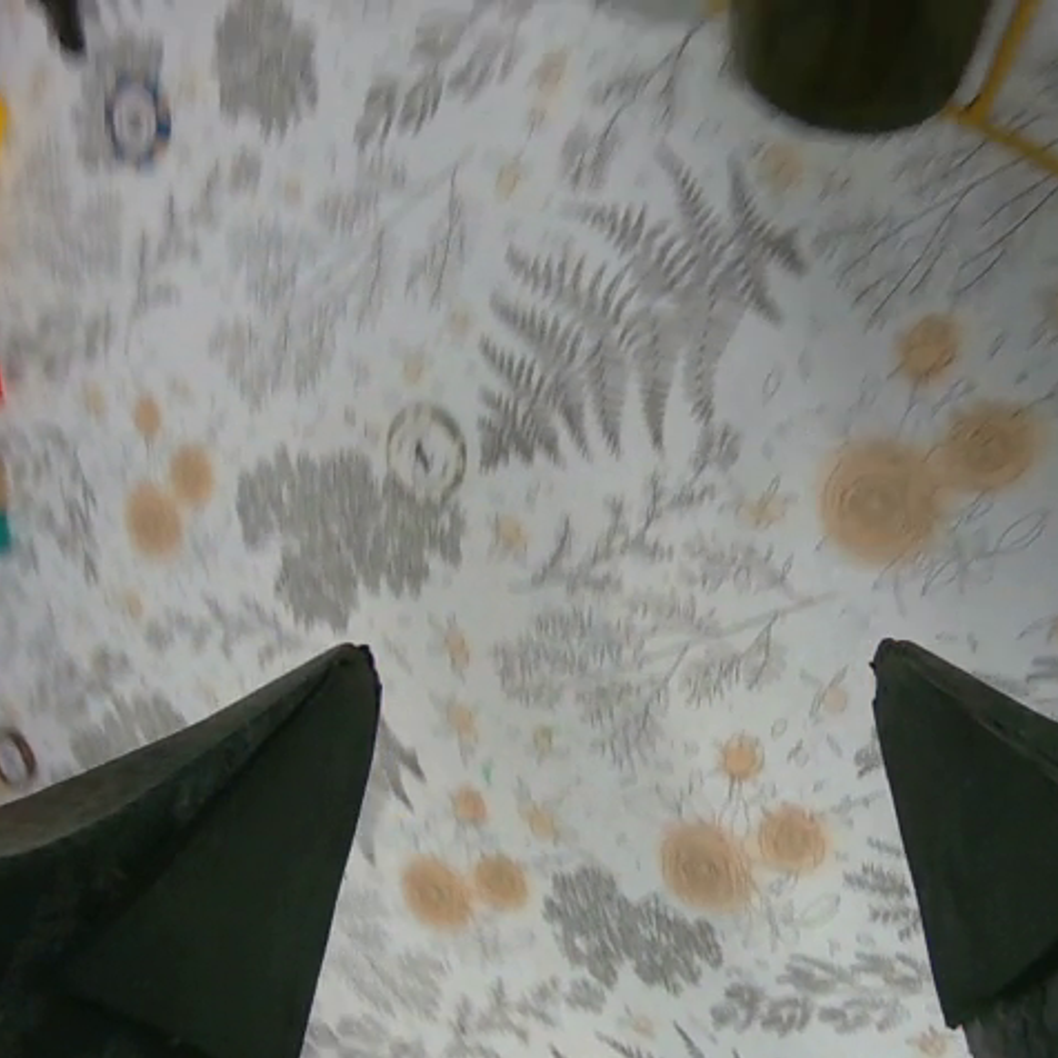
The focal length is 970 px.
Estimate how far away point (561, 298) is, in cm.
37.4
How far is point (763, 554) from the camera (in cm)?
36.3
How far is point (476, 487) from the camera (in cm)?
40.8
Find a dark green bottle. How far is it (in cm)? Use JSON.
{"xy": [852, 65], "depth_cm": 26.8}
